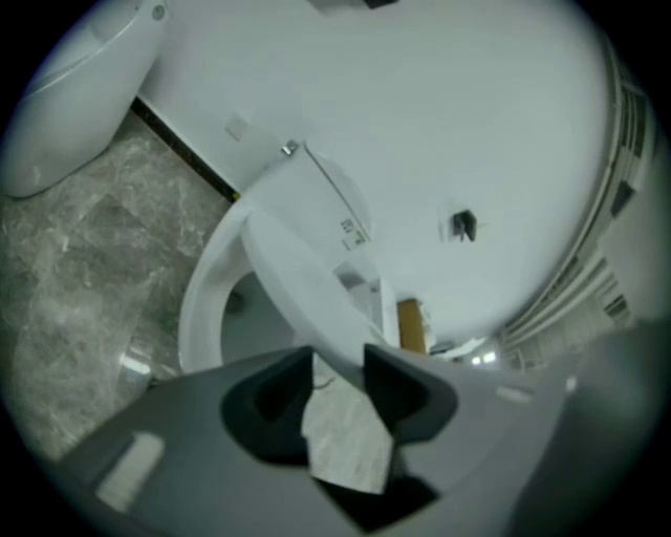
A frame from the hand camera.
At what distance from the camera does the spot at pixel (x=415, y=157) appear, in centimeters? ~53.6 cm
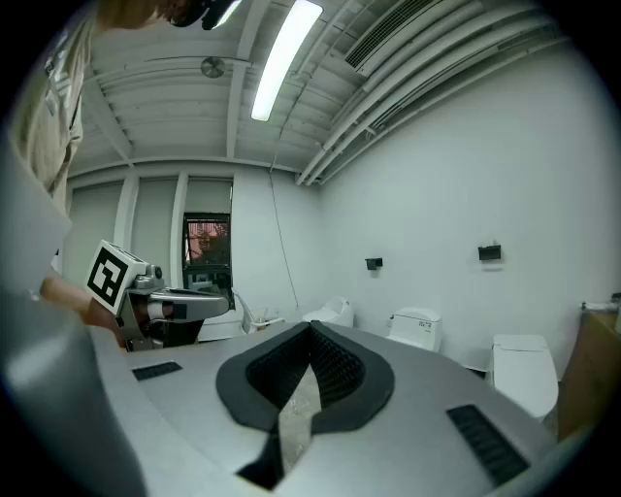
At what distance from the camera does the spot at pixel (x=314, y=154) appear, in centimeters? ~220.1 cm
